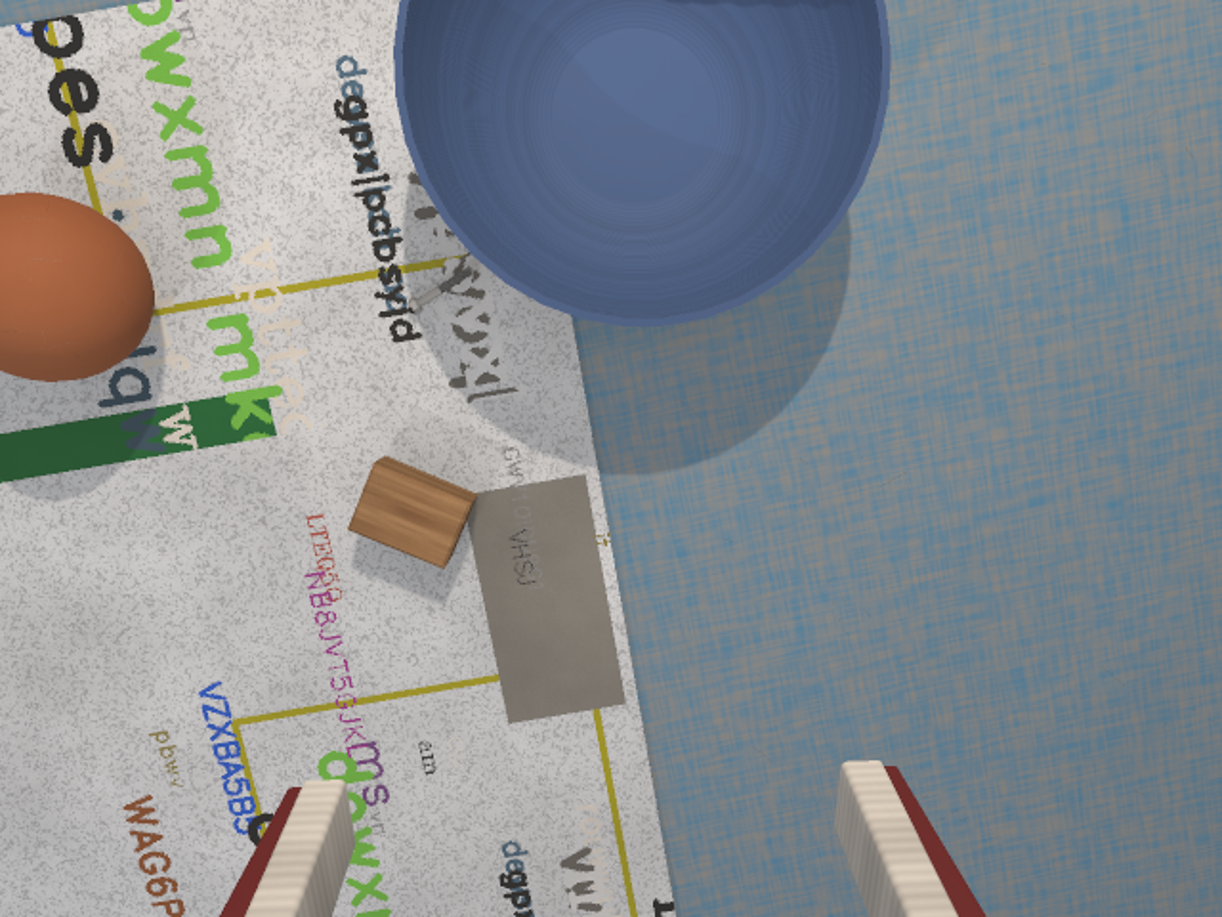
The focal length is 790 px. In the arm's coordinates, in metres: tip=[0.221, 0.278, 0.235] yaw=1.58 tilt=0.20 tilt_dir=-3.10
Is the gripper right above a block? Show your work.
Block: pixel (411, 511)
Spot straight below the gripper: (592, 478)
Offset right in the picture ≈ -0.077 m
Offset up in the picture ≈ -0.007 m
Picture right, in the arm's axes = (cos(yaw), sin(yaw)) = (cos(1.58), sin(1.58)) = (-0.009, 1.000)
Picture up, in the arm's axes = (-sin(yaw), cos(yaw)) = (-1.000, -0.009)
Move = offset right × picture right + offset up × picture up = -0.077 × (-0.009, 1.000) + (-0.007) × (-1.000, -0.009) = (0.008, -0.077) m
New position = tip + move = (0.221, 0.278) + (0.008, -0.077) = (0.229, 0.201) m
Length of the move = √(0.008² + (-0.077)²) = 0.077 m
Lined up (within 0.02 m)? 0.077 ≥ 0.02, so no
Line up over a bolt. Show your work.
Bolt: pixel (438, 291)
Spot straight below the gripper: (592, 478)
Offset right in the picture ≈ -0.064 m
Offset up in the picture ≈ 0.084 m
Picture right, in the arm's axes = (cos(yaw), sin(yaw)) = (cos(1.58), sin(1.58)) = (-0.009, 1.000)
Picture up, in the arm's axes = (-sin(yaw), cos(yaw)) = (-1.000, -0.009)
Move = offset right × picture right + offset up × picture up = -0.064 × (-0.009, 1.000) + 0.084 × (-1.000, -0.009) = (-0.083, -0.065) m
New position = tip + move = (0.221, 0.278) + (-0.083, -0.065) = (0.138, 0.213) m
Length of the move = √((-0.083)² + (-0.065)²) = 0.105 m
Lined up before the move (within 0.02 m)? 0.105 ≥ 0.02, so no
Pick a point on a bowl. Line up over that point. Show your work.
Bowl: pixel (642, 142)
Spot straight below the gripper: (592, 478)
Offset right in the picture ≈ 0.023 m
Offset up in the picture ≈ 0.143 m
Picture right, in the arm's axes = (cos(yaw), sin(yaw)) = (cos(1.58), sin(1.58)) = (-0.009, 1.000)
Picture up, in the arm's axes = (-sin(yaw), cos(yaw)) = (-1.000, -0.009)
Move = offset right × picture right + offset up × picture up = 0.023 × (-0.009, 1.000) + 0.143 × (-1.000, -0.009) = (-0.143, 0.022) m
New position = tip + move = (0.221, 0.278) + (-0.143, 0.022) = (0.078, 0.300) m
Length of the move = √((-0.143)² + 0.022²) = 0.145 m
Lined up before the move (within 0.02 m)? 0.145 ≥ 0.02, so no
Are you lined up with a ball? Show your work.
Ball: pixel (67, 289)
Spot straight below the gripper: (592, 478)
Offset right in the picture ≈ -0.182 m
Offset up in the picture ≈ 0.084 m
Picture right, in the arm's axes = (cos(yaw), sin(yaw)) = (cos(1.58), sin(1.58)) = (-0.009, 1.000)
Picture up, in the arm's axes = (-sin(yaw), cos(yaw)) = (-1.000, -0.009)
Move = offset right × picture right + offset up × picture up = -0.182 × (-0.009, 1.000) + 0.084 × (-1.000, -0.009) = (-0.082, -0.183) m
New position = tip + move = (0.221, 0.278) + (-0.082, -0.183) = (0.139, 0.095) m
Length of the move = √((-0.082)² + (-0.183)²) = 0.201 m
Lined up (within 0.02 m)? 0.201 ≥ 0.02, so no
